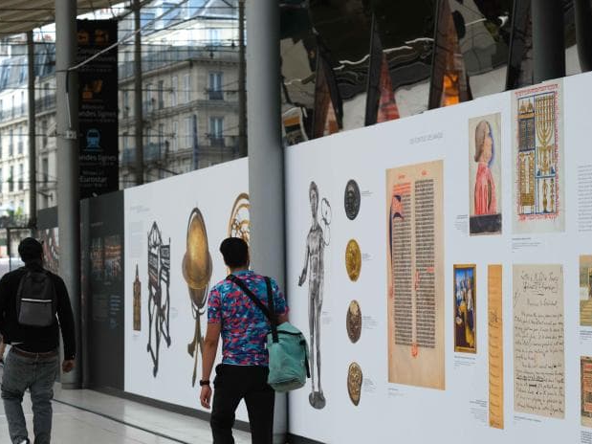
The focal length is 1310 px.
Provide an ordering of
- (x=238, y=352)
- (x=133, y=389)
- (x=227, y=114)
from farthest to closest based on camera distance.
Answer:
(x=227, y=114), (x=133, y=389), (x=238, y=352)

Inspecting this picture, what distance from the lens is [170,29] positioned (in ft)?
121

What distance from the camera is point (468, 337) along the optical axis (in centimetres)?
838

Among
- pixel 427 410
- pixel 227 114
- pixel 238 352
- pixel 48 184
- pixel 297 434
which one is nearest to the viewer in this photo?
pixel 238 352

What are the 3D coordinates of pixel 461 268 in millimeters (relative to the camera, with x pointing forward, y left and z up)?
(8493, -1073, -301)

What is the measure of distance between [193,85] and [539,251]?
1137 inches

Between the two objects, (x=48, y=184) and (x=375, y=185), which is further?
(x=48, y=184)

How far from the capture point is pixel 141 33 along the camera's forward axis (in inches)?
1505

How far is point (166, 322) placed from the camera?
586 inches

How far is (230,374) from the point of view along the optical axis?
7533 millimetres

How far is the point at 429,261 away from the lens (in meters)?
8.88

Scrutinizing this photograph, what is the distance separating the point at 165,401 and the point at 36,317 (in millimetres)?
5888

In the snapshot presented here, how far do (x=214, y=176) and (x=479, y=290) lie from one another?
5.37 meters

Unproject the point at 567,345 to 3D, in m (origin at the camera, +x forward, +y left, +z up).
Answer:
(7.34, -1.52, -0.69)

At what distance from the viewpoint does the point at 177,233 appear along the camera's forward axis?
47.2 feet

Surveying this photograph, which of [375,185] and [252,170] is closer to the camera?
[375,185]

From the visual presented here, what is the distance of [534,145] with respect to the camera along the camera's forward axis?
7.74 metres

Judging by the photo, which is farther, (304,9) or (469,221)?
(304,9)

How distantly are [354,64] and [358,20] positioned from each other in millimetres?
537

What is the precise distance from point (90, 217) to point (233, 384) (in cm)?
1149

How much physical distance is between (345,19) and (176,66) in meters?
21.3

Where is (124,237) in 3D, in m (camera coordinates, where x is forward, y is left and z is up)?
(16.76, 2.20, -0.20)

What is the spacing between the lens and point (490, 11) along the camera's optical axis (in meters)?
12.5
